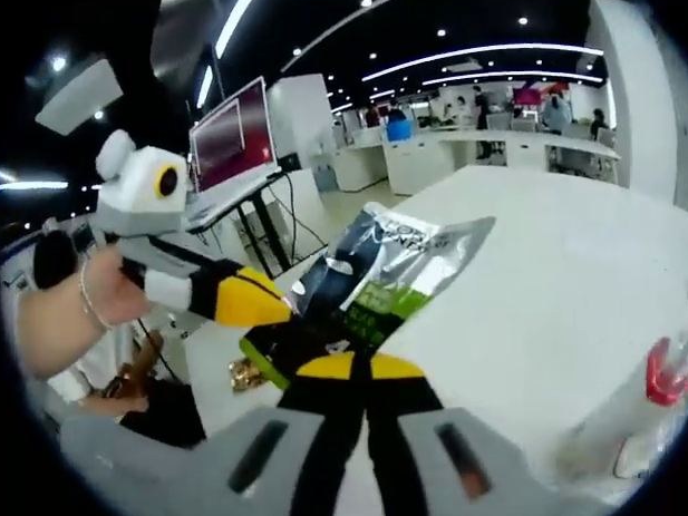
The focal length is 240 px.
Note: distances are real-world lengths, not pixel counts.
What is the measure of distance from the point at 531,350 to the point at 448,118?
581.7 centimetres

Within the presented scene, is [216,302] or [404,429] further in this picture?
[216,302]

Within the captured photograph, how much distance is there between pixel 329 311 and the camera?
146 millimetres

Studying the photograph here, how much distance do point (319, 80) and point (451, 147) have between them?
10.707 feet

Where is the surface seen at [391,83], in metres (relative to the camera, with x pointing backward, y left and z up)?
(-4.717, -1.177, 4.535)

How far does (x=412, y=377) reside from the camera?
0.285 ft

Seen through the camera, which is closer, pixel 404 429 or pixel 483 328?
pixel 404 429

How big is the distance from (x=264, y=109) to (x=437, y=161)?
2.438 metres

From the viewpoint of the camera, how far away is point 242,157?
52.0 centimetres

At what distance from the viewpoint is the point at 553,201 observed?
1.391 ft

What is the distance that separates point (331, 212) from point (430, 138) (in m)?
1.606

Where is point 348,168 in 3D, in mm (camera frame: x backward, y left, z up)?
(-3571, -62, 1434)

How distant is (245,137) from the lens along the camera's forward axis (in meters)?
0.496

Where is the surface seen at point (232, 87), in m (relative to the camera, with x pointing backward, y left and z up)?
(-3.329, 2.292, 3.345)

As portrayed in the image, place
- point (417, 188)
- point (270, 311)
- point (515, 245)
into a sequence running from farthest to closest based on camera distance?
point (417, 188), point (515, 245), point (270, 311)

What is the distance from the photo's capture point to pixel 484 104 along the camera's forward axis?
3464 mm

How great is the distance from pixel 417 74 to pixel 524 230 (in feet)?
20.125

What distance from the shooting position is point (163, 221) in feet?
0.461

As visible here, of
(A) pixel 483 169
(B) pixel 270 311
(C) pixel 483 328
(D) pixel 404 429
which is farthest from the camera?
(A) pixel 483 169

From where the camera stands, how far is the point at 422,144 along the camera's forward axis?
7.844 feet

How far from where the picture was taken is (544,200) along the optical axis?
0.442m

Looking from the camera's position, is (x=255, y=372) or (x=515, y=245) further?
(x=515, y=245)

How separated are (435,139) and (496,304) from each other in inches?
101.80
